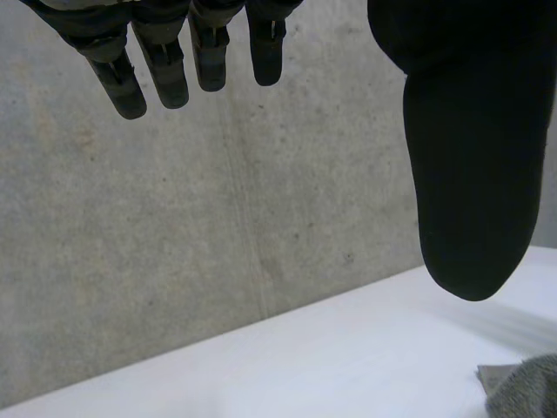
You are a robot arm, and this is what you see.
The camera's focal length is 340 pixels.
1. What's the range from the camera to the spot at pixel 134,274?
a: 92 centimetres
b: 136 centimetres
c: 62 centimetres
d: 41 centimetres
c
2. What's the range from the camera to the spot at pixel 396,110?
a: 130 centimetres
b: 79 centimetres
c: 214 centimetres
d: 48 centimetres
b
3. What's the range from the camera to the spot at pixel 77,119?
a: 58 centimetres
b: 29 centimetres
a
4. What's the range from the camera to the spot at pixel 78,102?
a: 58 centimetres
b: 36 centimetres
a
5. What's the range from the camera to the spot at pixel 240,110?
a: 67 centimetres
b: 210 centimetres
c: 119 centimetres
a
6. What's the range from the camera to the spot at pixel 96,205?
a: 59 centimetres
b: 238 centimetres
c: 119 centimetres
a
7. Distance of the spot at pixel 317,231 from the lens?
a: 156 centimetres
b: 331 centimetres
c: 74 centimetres
d: 35 centimetres
c
8. Between the spot at pixel 134,274 and the spot at pixel 77,119, what's the distance?
a: 29 centimetres
b: 10 centimetres
c: 17 centimetres
d: 6 centimetres
a
